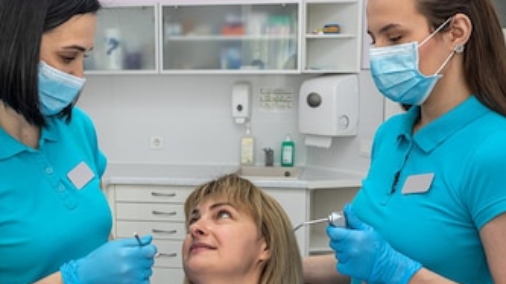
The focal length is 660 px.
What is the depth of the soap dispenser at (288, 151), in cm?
404.3
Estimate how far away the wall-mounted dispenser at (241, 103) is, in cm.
408.6
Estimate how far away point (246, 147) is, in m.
4.133
